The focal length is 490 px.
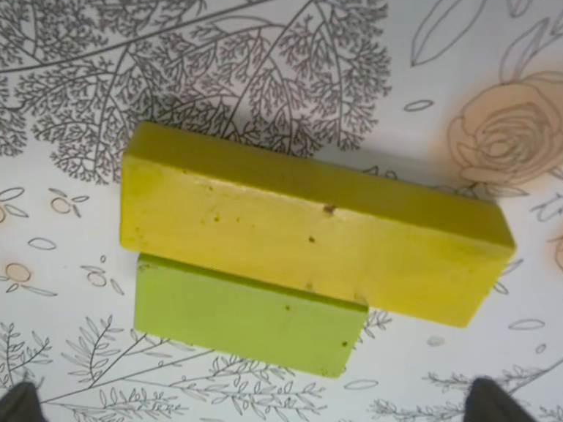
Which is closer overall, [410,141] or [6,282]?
[410,141]

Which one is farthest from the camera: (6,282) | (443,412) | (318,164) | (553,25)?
(443,412)

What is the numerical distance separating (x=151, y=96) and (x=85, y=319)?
90mm

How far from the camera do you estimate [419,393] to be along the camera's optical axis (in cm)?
17.8

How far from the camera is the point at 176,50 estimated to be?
0.337 feet

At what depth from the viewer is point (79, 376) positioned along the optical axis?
192mm

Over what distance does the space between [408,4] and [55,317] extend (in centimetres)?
14.5

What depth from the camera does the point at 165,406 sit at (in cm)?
19.9

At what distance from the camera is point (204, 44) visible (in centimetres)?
10.1

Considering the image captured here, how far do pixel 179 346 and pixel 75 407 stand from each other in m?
0.065

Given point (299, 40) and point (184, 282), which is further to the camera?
point (184, 282)

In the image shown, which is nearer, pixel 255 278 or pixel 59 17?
pixel 59 17

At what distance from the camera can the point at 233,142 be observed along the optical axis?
0.383 feet

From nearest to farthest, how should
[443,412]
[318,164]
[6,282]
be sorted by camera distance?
[318,164] < [6,282] < [443,412]

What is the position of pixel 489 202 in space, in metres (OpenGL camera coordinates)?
(0.049, 0.003, -0.123)

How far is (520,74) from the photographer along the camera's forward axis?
0.102 metres

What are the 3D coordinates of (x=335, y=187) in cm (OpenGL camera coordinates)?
(1.2, 0.6, -11.3)

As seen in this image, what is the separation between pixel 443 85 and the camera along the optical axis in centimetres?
10.4

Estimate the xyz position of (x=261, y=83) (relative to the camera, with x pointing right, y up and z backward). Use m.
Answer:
(-0.005, 0.027, -0.107)

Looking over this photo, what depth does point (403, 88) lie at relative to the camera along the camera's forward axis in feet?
0.345

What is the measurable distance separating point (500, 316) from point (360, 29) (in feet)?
0.303

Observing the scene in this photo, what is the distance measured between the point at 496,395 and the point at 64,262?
0.119 metres

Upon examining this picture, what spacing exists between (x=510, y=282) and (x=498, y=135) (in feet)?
0.151
